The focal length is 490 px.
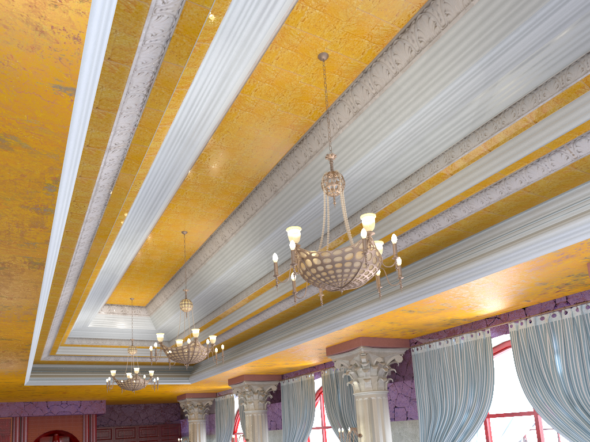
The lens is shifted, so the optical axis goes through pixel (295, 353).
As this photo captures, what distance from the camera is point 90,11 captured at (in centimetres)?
169

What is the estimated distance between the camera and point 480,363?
716 cm

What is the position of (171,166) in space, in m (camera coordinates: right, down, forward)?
(-1.23, -1.86, 4.90)

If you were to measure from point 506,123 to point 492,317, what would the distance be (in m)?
3.59

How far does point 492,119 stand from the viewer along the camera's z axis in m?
4.13

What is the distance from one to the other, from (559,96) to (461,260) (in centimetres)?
196

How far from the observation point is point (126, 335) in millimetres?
12080

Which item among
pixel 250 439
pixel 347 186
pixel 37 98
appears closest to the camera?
pixel 37 98

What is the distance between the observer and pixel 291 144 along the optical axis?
5.50 meters

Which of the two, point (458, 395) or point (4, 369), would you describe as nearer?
point (458, 395)

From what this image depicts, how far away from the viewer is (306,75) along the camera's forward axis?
4441 millimetres

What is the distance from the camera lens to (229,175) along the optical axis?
606cm

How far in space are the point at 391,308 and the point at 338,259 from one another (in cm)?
287

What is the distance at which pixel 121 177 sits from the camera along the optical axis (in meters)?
4.00

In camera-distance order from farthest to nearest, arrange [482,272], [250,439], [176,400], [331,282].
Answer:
[176,400] → [250,439] → [482,272] → [331,282]

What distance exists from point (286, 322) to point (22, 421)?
11174 mm

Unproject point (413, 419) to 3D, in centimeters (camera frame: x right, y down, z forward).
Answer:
(204, 114, 847)

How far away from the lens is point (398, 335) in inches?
323

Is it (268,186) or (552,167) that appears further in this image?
(268,186)

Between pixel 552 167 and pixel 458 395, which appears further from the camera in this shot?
pixel 458 395

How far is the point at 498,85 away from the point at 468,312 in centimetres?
331

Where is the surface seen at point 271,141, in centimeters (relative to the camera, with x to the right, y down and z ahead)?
(-26, -233, 542)

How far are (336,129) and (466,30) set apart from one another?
1589mm
